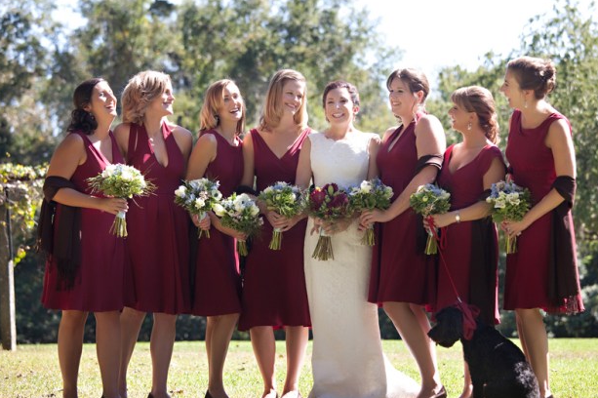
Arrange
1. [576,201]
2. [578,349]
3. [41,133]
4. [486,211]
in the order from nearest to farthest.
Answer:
1. [486,211]
2. [578,349]
3. [576,201]
4. [41,133]

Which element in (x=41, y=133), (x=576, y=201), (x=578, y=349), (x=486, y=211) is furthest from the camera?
(x=41, y=133)

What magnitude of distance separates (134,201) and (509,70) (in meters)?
3.27

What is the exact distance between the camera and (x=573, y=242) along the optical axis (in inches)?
284

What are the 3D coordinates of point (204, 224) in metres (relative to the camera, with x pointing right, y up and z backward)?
(-0.80, -0.22, -7.89)

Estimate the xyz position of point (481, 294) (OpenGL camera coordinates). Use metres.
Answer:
(1.48, -0.77, -7.50)

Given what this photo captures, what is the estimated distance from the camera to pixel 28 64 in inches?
1341

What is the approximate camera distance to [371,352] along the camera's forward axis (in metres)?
7.92

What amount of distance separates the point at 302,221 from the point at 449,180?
1374 millimetres

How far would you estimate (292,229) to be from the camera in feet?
27.0

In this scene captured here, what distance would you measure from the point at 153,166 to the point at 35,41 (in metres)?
27.8

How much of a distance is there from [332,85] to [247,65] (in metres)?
27.0

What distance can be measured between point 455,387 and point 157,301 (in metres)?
3.18

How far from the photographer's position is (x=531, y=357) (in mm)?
7241

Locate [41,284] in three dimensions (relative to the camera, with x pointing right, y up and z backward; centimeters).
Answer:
(-739, -245, -2668)

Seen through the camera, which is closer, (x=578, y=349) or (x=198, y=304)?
(x=198, y=304)

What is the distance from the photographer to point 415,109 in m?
7.93

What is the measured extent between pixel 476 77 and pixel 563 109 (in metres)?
4.27

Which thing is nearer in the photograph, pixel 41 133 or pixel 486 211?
pixel 486 211

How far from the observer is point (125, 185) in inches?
284

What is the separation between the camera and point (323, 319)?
26.4 feet

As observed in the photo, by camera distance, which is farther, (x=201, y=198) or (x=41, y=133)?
(x=41, y=133)

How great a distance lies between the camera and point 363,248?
804 centimetres
